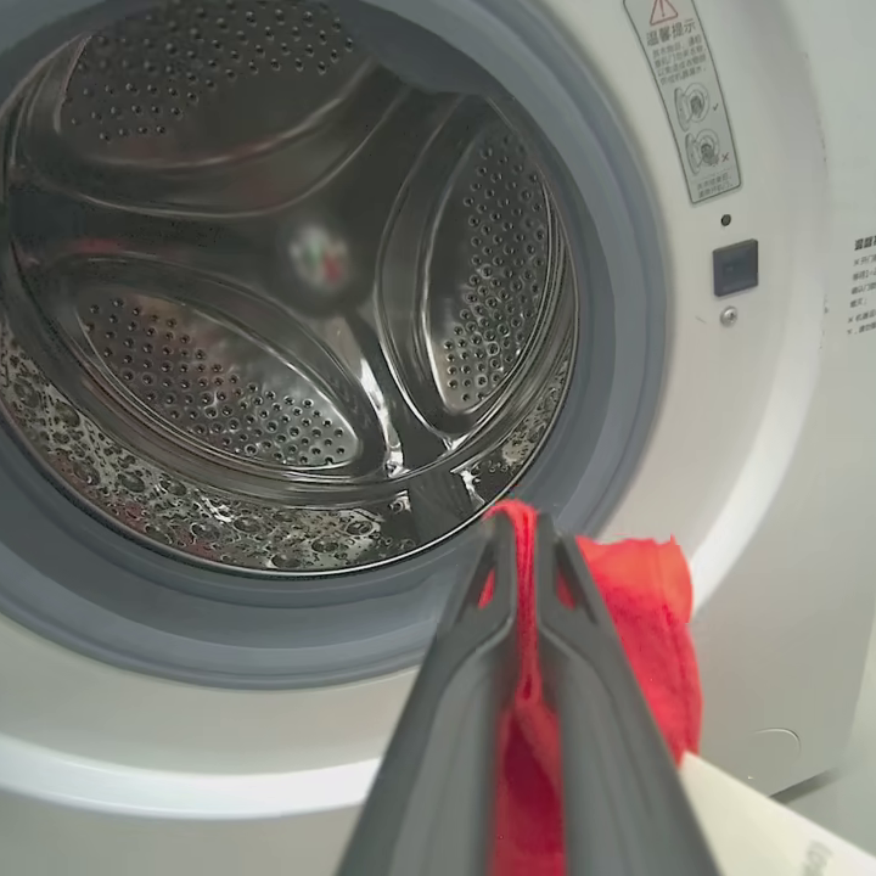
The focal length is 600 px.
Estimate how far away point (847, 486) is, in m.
0.332
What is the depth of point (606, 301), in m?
0.259
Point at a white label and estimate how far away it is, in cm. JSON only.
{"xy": [668, 32], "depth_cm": 21.6}
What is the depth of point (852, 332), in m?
0.282
